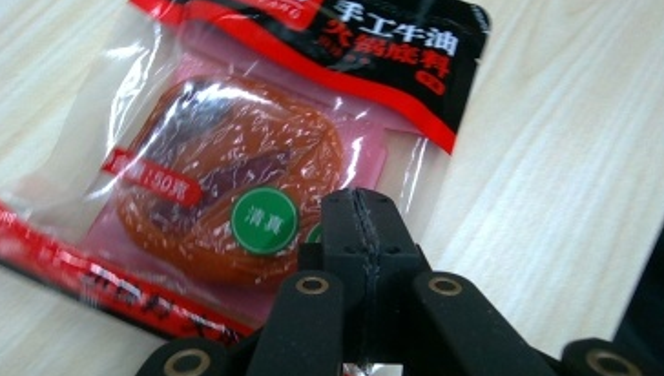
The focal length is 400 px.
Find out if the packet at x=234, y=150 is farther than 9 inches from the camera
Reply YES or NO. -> NO.
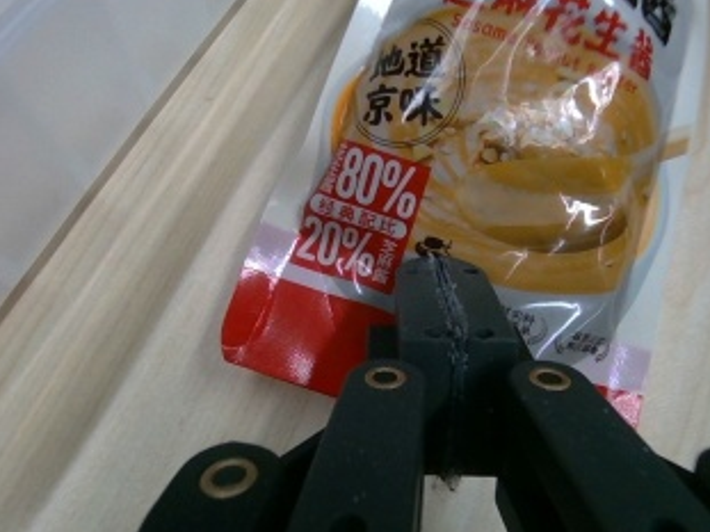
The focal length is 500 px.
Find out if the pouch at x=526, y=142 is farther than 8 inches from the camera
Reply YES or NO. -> NO.
